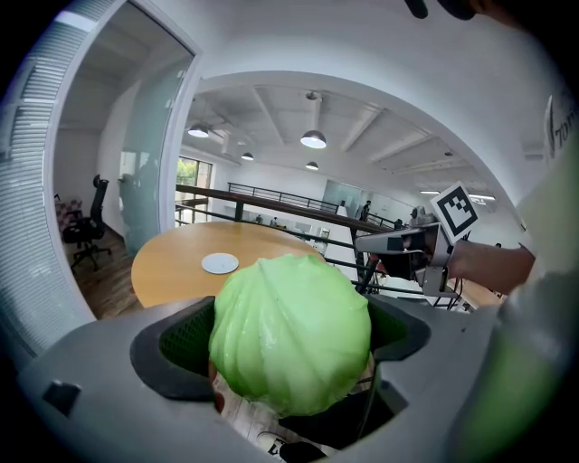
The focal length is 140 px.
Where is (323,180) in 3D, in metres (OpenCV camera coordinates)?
(1.610, -2.395, 6.129)

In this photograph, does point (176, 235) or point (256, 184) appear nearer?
point (176, 235)

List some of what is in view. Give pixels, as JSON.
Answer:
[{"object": "round green cabbage", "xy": [289, 331]}]

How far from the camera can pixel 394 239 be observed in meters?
0.170

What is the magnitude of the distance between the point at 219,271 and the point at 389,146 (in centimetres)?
623.4

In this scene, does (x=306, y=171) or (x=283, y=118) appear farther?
(x=306, y=171)

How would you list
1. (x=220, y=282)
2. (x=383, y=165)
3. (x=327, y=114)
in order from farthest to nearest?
(x=383, y=165)
(x=327, y=114)
(x=220, y=282)

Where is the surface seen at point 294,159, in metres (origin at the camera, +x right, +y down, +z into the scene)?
(0.238, -3.323, 5.913)

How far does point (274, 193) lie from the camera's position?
645.0 centimetres

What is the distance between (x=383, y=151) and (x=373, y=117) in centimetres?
242.5

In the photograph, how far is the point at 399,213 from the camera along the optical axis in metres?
6.208

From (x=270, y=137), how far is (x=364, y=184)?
4884mm

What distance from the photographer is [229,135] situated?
348.5cm

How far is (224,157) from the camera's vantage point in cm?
527.8

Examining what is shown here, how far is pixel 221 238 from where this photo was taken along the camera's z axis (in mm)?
776

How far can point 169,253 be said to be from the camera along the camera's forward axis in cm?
49.8

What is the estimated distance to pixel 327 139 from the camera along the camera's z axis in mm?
4977

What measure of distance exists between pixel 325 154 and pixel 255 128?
10.583 ft
